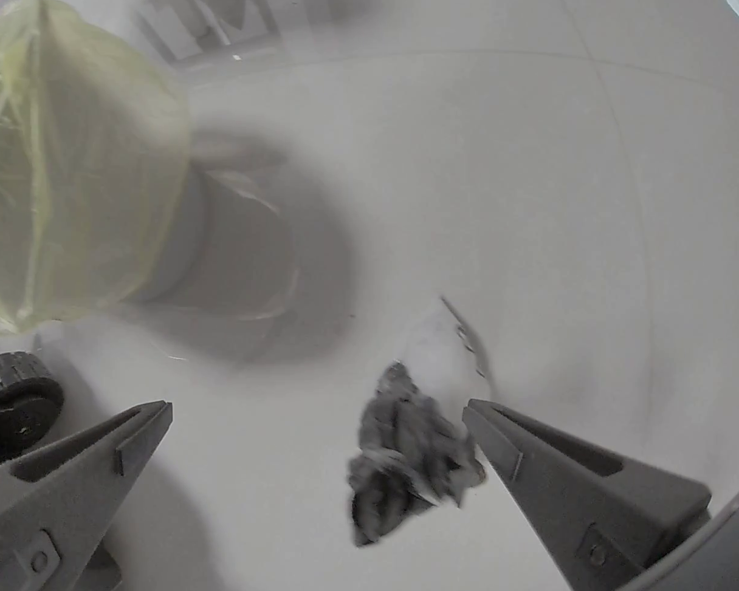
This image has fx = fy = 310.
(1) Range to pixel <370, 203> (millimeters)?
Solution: 293mm
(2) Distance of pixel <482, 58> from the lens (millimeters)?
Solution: 292mm
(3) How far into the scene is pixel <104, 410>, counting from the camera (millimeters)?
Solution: 299mm
